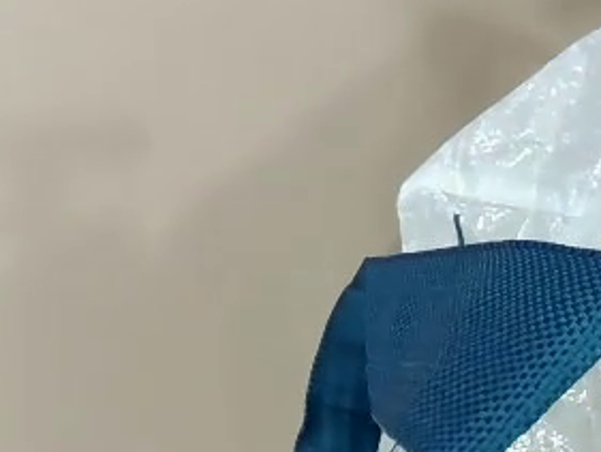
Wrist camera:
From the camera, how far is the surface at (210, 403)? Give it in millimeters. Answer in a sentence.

I'd say 361 millimeters.

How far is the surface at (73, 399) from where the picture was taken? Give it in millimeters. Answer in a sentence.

That's 353 millimeters.

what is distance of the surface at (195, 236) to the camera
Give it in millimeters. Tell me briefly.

362 millimeters or so.

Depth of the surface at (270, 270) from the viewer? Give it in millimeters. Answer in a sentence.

The depth is 366 millimeters.

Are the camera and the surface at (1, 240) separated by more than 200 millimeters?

yes

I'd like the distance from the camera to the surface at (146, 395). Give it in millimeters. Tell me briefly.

Maybe 357 millimeters.

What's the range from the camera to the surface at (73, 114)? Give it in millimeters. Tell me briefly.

About 356 millimeters from the camera.

